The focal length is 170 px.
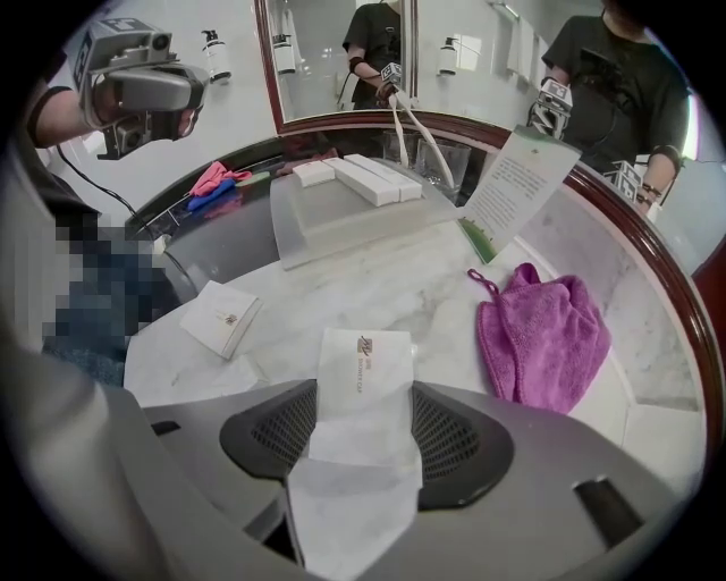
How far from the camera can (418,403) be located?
0.097m

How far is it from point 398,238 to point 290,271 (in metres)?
0.130

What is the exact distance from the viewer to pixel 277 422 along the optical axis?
0.065 metres

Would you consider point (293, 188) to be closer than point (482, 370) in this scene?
No

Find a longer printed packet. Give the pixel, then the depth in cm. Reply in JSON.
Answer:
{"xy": [363, 380], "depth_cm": 10.7}

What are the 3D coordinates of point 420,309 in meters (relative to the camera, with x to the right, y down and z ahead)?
(0.048, 0.014, 0.144)

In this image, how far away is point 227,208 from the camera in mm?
304

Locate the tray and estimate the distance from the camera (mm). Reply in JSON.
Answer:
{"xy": [329, 221], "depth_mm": 157}

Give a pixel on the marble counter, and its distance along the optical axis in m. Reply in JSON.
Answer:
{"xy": [385, 283], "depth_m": 0.162}

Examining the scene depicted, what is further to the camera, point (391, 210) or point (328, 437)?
point (391, 210)

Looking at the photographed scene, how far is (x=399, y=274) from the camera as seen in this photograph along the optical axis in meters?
0.167

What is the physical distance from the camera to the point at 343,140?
0.367 m

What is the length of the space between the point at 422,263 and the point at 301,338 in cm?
13.9

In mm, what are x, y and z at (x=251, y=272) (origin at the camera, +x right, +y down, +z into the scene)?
(-134, -24, 179)

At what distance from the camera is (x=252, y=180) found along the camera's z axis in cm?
39.8

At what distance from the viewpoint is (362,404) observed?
10.1 cm

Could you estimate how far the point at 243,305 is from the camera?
0.451ft

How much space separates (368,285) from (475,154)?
0.267m

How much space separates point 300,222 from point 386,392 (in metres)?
0.168

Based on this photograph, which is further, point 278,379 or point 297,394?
point 278,379
